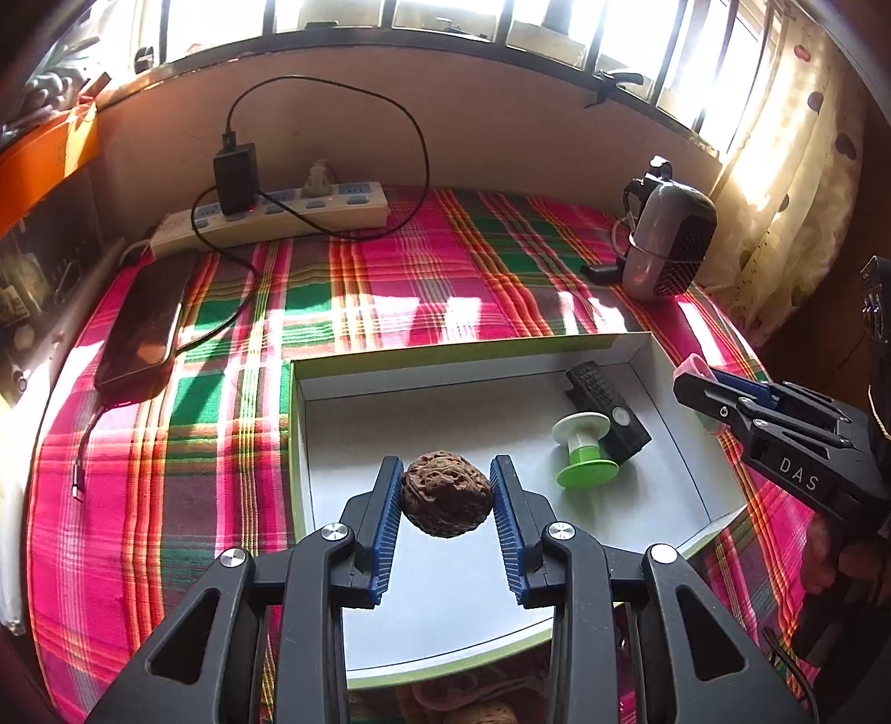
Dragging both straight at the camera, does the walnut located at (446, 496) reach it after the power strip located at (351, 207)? no
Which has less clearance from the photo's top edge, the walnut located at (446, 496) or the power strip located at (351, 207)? the power strip
